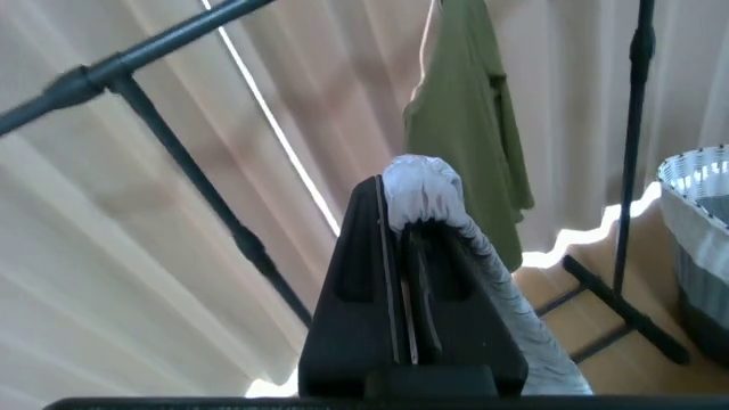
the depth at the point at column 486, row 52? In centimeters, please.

Somewhere near 60.1 cm.

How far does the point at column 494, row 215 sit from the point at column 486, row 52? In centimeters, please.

They're about 28.2 cm apart.

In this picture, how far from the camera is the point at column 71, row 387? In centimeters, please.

I'd estimate 91.8 cm.

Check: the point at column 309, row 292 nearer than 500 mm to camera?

No.

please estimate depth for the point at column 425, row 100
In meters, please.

It's about 0.405 m away.

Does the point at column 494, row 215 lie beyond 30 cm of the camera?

Yes.

